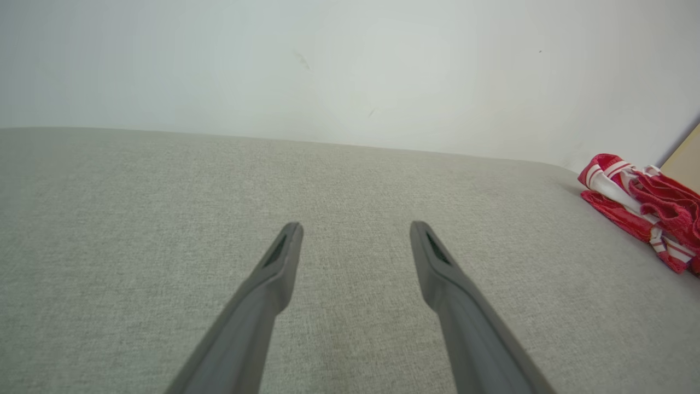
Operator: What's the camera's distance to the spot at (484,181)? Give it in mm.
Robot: 369 mm
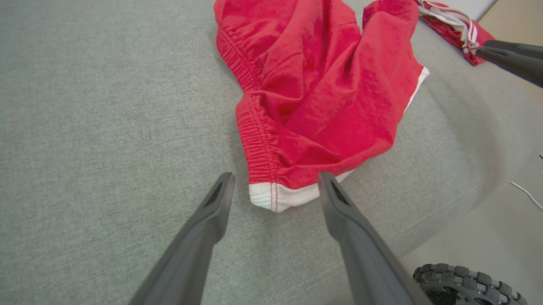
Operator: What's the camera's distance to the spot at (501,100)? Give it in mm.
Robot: 329 mm
